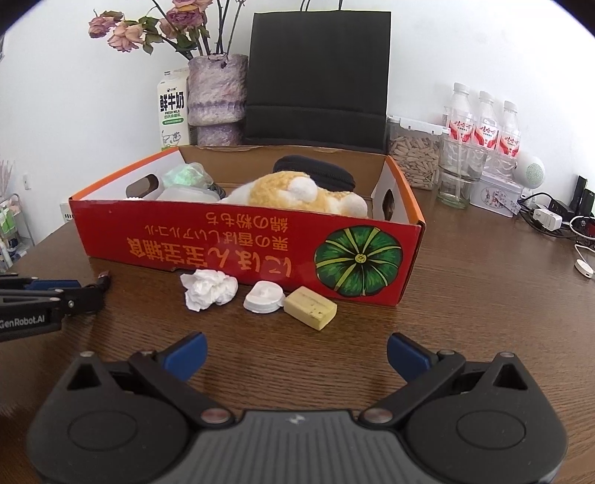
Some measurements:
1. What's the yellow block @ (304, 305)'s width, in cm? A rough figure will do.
2 cm
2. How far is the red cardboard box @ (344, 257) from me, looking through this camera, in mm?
179 mm
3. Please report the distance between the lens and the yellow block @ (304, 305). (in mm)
181 mm
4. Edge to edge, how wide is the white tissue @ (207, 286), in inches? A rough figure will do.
1 in
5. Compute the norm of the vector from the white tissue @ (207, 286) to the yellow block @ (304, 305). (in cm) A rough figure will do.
7 cm
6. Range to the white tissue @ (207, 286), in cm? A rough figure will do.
18 cm
